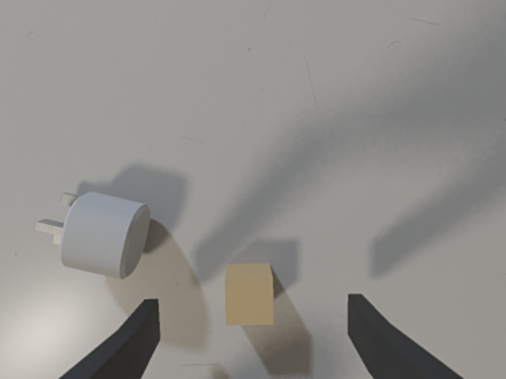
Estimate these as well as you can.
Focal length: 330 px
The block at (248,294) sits 1.1 centimetres from the gripper's fingertips.
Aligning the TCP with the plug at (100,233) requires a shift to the left.
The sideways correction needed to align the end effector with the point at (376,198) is 7.2 centimetres to the right.
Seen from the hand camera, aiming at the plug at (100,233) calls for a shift up.
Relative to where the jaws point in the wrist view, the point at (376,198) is 5.7 centimetres up.
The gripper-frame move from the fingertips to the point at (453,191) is 11.8 centimetres to the right, 6.0 centimetres up and 3.2 centimetres forward.
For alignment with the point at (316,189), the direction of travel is right.
